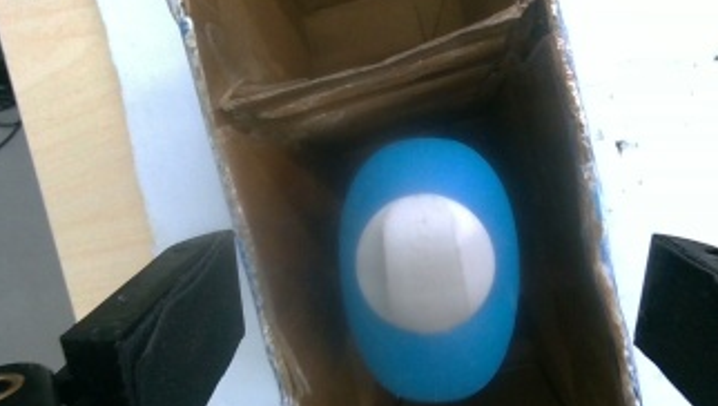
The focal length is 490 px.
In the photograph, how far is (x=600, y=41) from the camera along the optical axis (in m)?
0.287

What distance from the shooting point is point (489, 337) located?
0.432 feet

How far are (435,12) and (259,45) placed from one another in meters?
0.137

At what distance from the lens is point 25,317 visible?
3.653 feet

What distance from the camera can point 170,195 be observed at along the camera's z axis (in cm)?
33.6

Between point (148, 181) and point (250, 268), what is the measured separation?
0.225 meters

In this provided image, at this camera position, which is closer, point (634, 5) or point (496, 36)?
point (496, 36)

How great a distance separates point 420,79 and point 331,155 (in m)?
0.098

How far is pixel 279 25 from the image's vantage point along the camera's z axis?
9.81 inches

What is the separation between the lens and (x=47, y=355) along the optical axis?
110.4 centimetres

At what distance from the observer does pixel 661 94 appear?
0.281 meters

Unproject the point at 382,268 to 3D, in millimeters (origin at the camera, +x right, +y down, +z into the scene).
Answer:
(5, 15, 109)

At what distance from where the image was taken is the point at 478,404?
9.79 inches

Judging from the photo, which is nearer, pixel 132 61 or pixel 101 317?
pixel 101 317

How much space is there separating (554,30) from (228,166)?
100 millimetres

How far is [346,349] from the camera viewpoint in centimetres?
20.3

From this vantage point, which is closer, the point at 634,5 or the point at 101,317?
the point at 101,317

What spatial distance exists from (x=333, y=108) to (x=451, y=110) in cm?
7.2

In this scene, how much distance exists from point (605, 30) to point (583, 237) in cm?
20.8

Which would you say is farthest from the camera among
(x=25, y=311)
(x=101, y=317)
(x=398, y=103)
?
(x=25, y=311)

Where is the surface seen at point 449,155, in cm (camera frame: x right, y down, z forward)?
(2.6, -1.4, 13.8)

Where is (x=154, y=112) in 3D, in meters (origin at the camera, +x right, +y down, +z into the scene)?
(-0.137, -0.061, 0.338)

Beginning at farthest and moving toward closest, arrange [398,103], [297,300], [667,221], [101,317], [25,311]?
[25,311], [667,221], [398,103], [297,300], [101,317]
